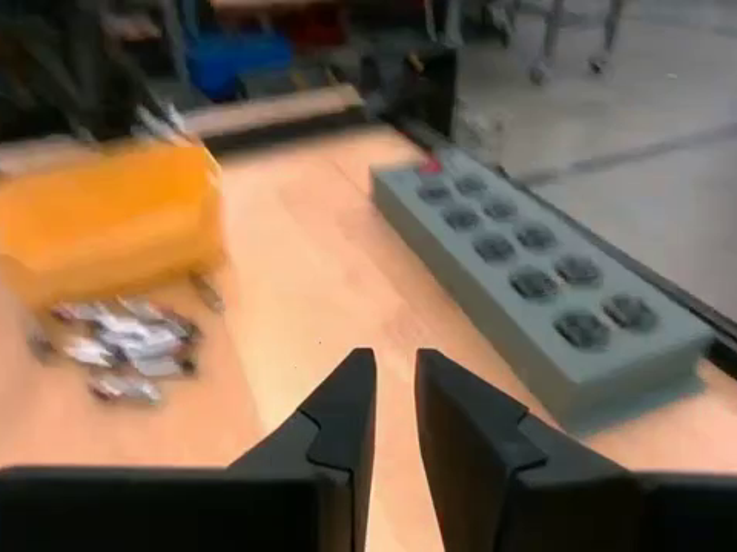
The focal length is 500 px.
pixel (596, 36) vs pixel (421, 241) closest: Pixel (421, 241).
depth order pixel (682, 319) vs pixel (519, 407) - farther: Pixel (682, 319).
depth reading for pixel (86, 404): 33.2 cm.
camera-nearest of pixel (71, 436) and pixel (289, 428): Pixel (289, 428).
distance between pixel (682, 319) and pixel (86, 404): 39.5 cm.
